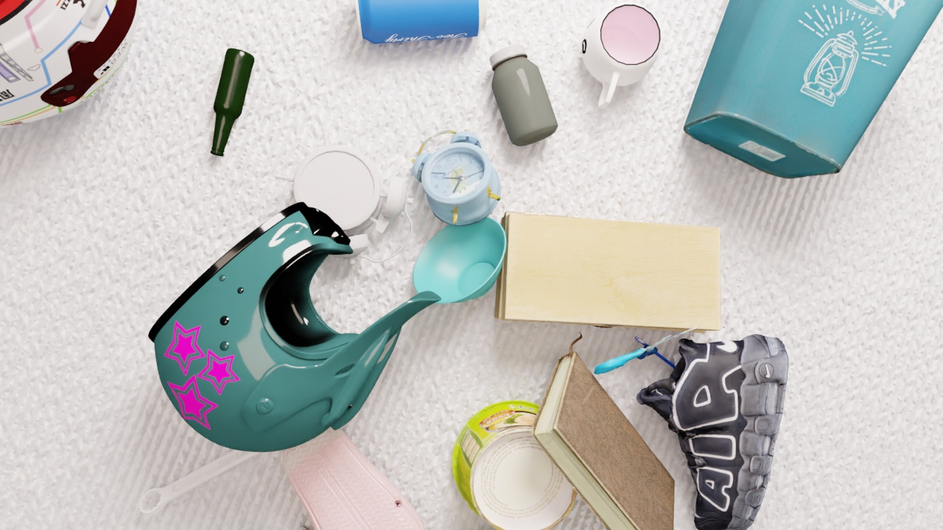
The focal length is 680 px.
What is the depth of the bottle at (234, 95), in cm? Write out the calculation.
Edges: (241, 50), (216, 155)
Real size ~ 12.5 cm
Apparent size = sqrt((241 - 216)**2 + (155 - 50)**2) = 108 px
Distance = focal length * real size / apparent size = 680 * 12.5 / 108 = 78.7 cm
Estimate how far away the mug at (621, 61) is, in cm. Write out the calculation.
Edges: (610, 9), (610, 102)
Real size ~ 11.0 cm
Apparent size = 102 - 9 = 93 px
Distance = focal length * real size / apparent size = 680 * 11.0 / 93 = 80.4 cm
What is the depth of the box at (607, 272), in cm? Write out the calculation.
Edges: (501, 267), (720, 282)
Real size ~ 25.5 cm
Apparent size = sqrt((720 - 501)**2 + (282 - 267)**2) = 220 px
Distance = focal length * real size / apparent size = 680 * 25.5 / 220 = 78.8 cm
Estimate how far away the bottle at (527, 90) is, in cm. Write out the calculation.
Edges: (503, 48), (537, 141)
Real size ~ 11.7 cm
Apparent size = sqrt((537 - 503)**2 + (141 - 48)**2) = 99 px
Distance = focal length * real size / apparent size = 680 * 11.7 / 99 = 80.4 cm
